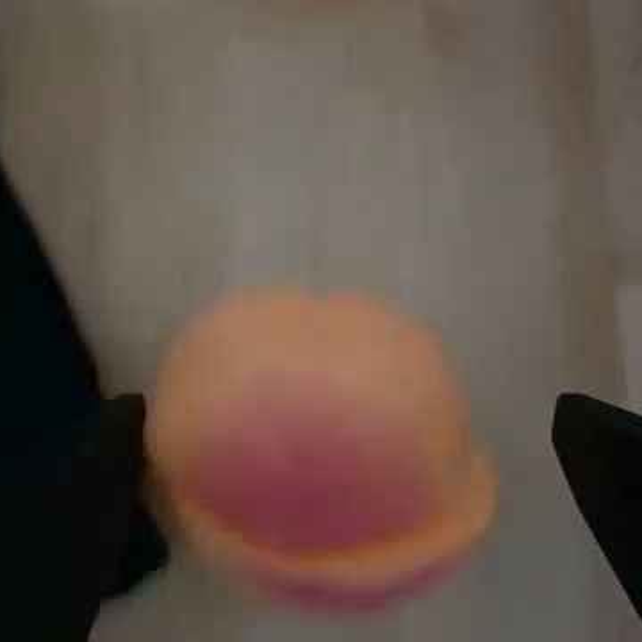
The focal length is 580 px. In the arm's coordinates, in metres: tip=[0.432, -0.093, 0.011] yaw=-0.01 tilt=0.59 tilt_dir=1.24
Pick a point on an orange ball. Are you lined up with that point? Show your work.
Orange ball: at (325, 473)
Spot straight below the gripper: (336, 429)
Gap right in the picture ≈ -0.010 m
Gap up in the picture ≈ -0.007 m
Picture right, in the arm's axes = (cos(yaw), sin(yaw)) = (cos(-0.01), sin(-0.01)) = (1.000, -0.010)
Picture up, in the arm's axes = (-sin(yaw), cos(yaw)) = (0.010, 1.000)
Move = gap right × picture right + gap up × picture up = -0.010 × (1.000, -0.010) + (-0.007) × (0.010, 1.000) = (-0.010, -0.007) m
New position = tip + move = (0.432, -0.093) + (-0.010, -0.007) = (0.422, -0.100) m
Distance to move = √((-0.010)² + (-0.007)²) = 0.012 m
Lined up (within 0.02 m)? 0.012 < 0.02, so yes
